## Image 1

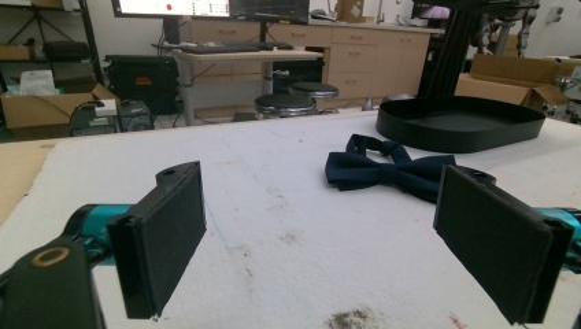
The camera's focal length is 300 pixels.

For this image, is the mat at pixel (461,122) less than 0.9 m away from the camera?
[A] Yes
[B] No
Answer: [A]
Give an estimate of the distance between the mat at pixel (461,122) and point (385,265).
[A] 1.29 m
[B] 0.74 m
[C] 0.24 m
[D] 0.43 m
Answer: [D]
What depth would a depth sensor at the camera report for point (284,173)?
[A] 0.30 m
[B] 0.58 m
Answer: [A]
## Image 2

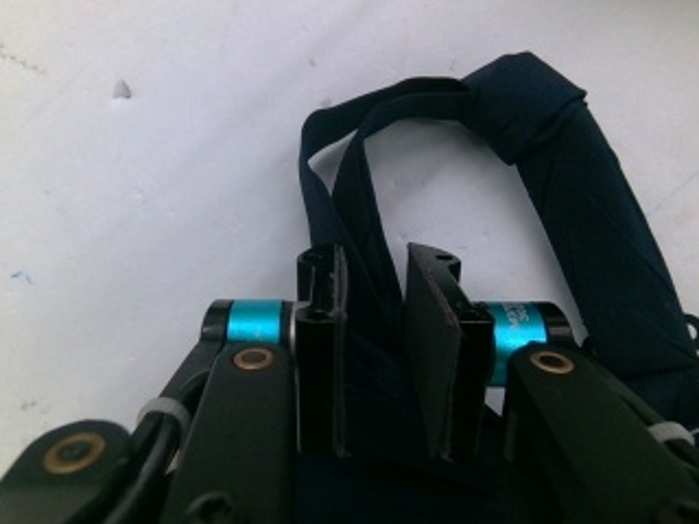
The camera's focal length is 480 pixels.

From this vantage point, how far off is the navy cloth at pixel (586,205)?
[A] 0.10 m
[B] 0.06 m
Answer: [A]
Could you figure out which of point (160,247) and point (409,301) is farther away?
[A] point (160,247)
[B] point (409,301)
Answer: [A]
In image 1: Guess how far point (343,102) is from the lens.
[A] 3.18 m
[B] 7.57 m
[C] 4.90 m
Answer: [A]
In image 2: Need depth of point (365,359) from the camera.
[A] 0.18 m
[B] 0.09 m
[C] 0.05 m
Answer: [B]
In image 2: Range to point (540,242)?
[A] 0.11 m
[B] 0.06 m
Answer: [A]
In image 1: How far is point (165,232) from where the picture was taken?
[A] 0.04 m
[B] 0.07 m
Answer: [B]
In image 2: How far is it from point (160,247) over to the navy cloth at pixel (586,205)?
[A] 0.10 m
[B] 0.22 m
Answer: [A]
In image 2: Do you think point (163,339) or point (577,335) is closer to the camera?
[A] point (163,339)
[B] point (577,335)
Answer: [B]
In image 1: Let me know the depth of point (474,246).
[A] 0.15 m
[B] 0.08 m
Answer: [B]
